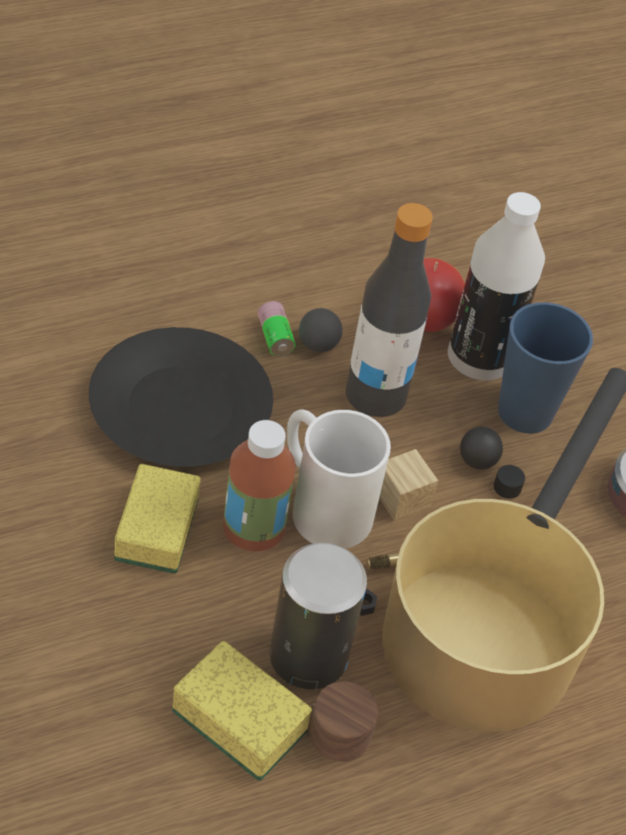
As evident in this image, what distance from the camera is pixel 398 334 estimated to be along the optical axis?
4.666 ft

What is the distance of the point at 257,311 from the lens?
1.560 m

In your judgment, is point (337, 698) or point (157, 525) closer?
point (337, 698)

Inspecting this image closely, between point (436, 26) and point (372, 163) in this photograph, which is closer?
point (372, 163)

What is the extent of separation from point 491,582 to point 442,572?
0.143 ft

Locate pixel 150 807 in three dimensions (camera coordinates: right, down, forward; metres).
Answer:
(-0.125, 0.300, 1.224)

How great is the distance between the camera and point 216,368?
1.515m

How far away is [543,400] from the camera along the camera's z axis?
147.1cm

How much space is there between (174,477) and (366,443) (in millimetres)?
170

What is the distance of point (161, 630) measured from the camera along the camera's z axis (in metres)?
1.328

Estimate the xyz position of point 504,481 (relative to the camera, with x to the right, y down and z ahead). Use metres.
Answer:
(0.175, 0.058, 1.451)

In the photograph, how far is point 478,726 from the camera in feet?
4.247

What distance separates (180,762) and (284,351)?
44.9 cm

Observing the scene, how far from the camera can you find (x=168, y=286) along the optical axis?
1.588 m

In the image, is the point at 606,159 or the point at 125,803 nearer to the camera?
the point at 125,803

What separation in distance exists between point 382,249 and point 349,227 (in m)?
0.045

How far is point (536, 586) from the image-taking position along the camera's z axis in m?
1.388
